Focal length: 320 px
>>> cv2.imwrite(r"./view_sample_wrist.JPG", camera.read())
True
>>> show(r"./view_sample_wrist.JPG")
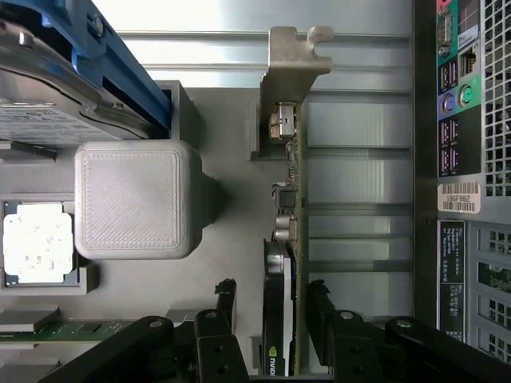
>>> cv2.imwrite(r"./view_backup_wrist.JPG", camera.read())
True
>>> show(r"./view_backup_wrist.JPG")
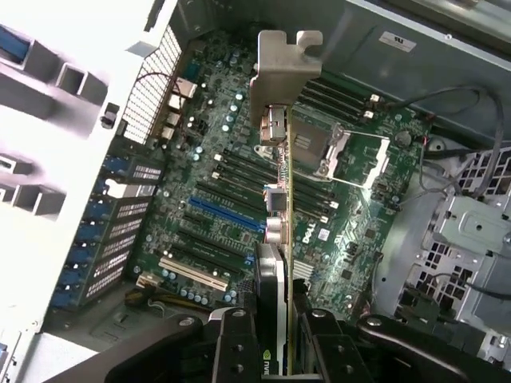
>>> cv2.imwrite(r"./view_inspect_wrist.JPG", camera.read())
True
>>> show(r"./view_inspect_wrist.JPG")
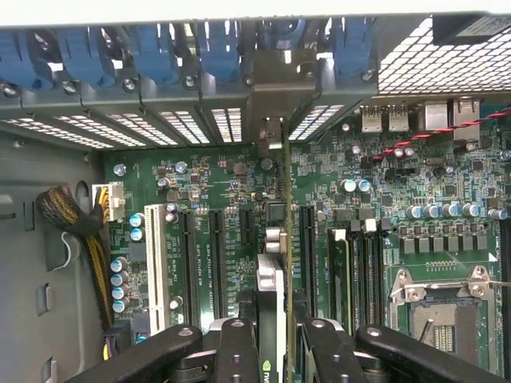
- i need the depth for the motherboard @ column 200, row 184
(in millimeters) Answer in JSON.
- {"result_mm": 217}
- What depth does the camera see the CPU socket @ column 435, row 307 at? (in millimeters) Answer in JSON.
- {"result_mm": 220}
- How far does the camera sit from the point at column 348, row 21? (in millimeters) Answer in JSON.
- {"result_mm": 92}
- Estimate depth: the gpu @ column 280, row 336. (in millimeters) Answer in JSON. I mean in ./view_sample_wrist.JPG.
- {"result_mm": 138}
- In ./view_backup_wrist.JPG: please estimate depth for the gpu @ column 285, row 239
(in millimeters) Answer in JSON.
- {"result_mm": 143}
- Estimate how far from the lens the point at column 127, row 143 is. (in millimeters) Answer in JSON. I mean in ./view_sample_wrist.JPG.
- {"result_mm": 73}
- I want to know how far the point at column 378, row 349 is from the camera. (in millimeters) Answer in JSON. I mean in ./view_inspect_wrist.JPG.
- {"result_mm": 94}
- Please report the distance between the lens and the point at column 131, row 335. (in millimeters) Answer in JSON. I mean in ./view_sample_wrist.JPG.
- {"result_mm": 91}
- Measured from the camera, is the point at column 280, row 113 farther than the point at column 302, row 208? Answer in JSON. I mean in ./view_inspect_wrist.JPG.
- {"result": false}
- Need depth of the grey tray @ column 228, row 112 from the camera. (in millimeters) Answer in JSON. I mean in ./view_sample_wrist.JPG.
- {"result_mm": 215}
